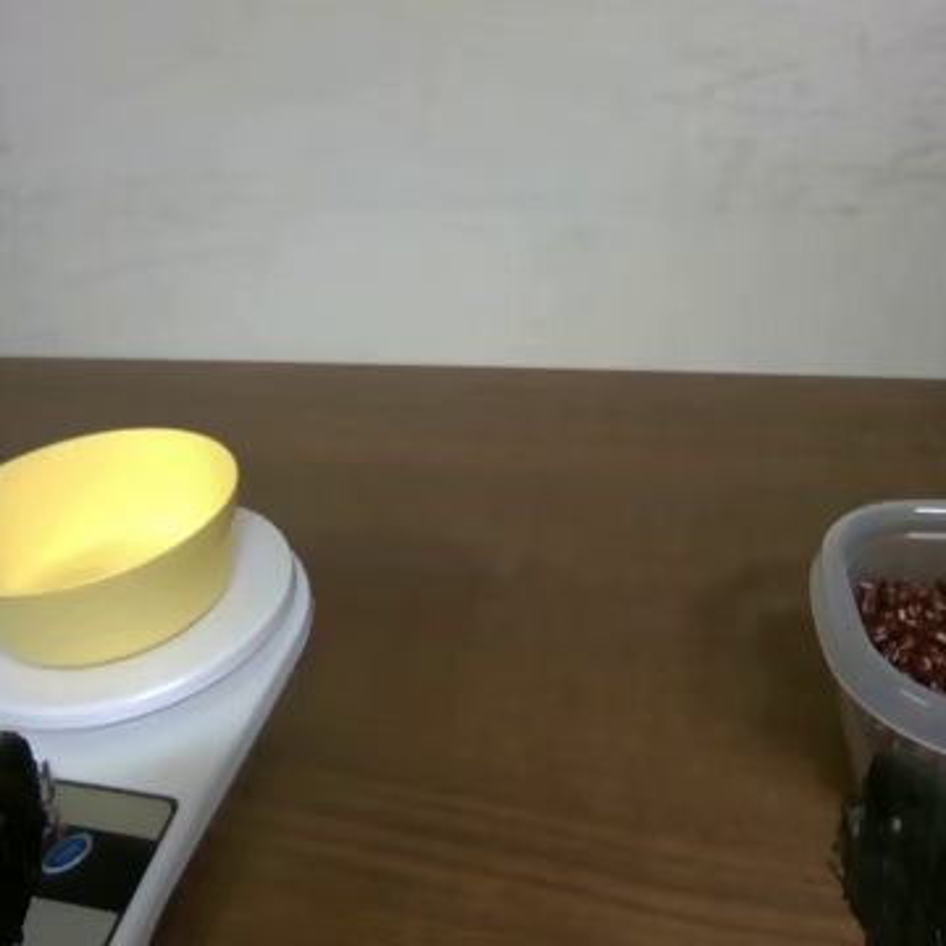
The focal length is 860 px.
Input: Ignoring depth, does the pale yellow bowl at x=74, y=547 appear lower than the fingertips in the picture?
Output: no
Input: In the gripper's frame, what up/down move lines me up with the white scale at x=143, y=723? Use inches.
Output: down 5.6
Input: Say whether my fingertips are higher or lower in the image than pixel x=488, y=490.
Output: lower
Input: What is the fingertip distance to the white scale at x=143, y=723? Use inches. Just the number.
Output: 9.9
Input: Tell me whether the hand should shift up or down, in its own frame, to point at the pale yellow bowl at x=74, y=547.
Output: down
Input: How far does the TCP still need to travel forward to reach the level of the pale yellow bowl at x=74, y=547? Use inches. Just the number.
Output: 10.2
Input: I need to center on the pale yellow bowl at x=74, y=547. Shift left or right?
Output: left
